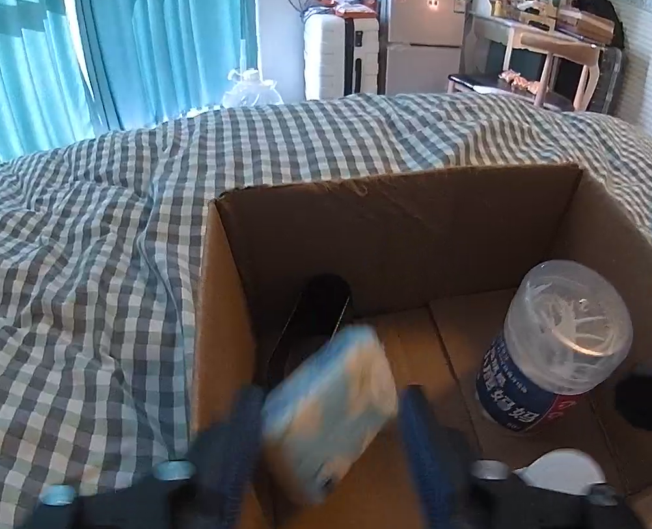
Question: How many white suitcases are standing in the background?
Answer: One suitcase

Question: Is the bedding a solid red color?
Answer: No, it's checkered

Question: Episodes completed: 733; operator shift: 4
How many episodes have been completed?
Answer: 733 episodes

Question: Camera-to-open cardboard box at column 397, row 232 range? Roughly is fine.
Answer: It's roughly 0.22 metres from the lens.

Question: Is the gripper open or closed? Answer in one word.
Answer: Open

